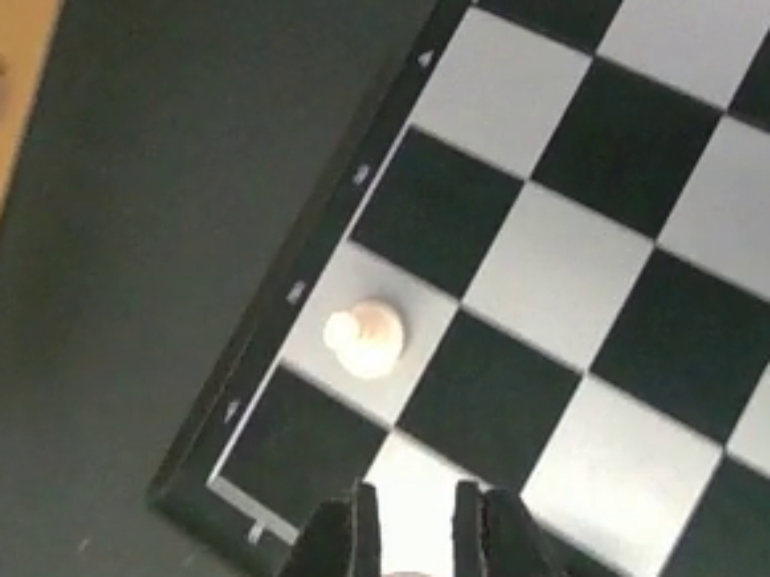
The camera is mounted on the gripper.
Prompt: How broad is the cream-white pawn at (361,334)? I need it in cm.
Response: I'd put it at 1.6 centimeters.

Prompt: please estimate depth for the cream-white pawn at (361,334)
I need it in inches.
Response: Roughly 8.9 inches from the viewpoint.

